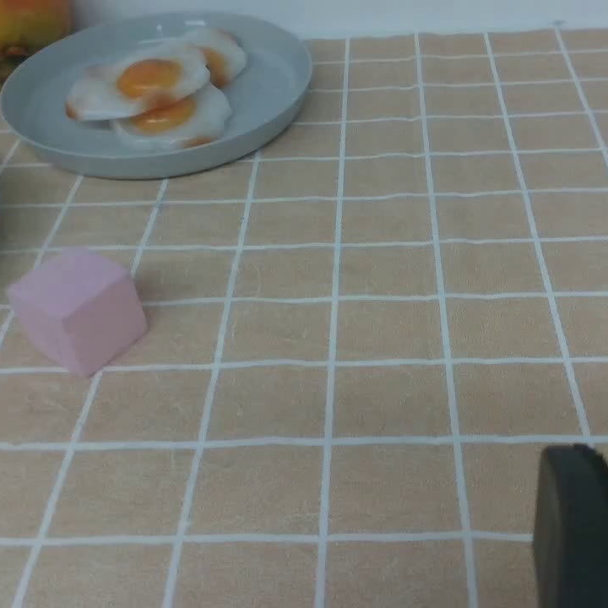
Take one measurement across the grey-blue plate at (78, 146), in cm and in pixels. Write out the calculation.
Physical span ≈ 18.2 cm
Edges: (7, 122), (311, 70)
Span in the image = √((311 − 7)² + (122 − 70)²) = 308 px
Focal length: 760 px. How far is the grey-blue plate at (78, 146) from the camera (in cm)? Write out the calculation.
Distance = focal length × physical span / span in the image = 760 × 18.2 / 308 = 44.9 cm
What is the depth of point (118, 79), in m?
0.452
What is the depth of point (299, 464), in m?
0.279
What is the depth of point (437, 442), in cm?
28.3
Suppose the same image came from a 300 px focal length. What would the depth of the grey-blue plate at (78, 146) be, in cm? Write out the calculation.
Distance = focal length × physical span / span in the image = 300 × 18.2 / 308 = 17.7 cm
